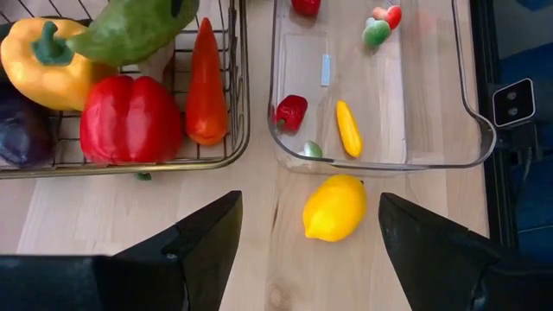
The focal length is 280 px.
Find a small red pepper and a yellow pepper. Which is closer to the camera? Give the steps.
Small red pepper: pixel (291, 113), depth ≈ 28.1 cm
Yellow pepper: pixel (39, 55), depth ≈ 22.6 cm
Compare the depths: 22.6 < 28.1
Closer to the camera: yellow pepper
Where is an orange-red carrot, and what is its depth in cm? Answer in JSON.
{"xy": [206, 82], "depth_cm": 26.7}
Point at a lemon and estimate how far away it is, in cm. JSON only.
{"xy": [336, 207], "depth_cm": 25.0}
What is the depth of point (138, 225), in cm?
26.9
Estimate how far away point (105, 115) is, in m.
0.218
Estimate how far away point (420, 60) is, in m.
0.340
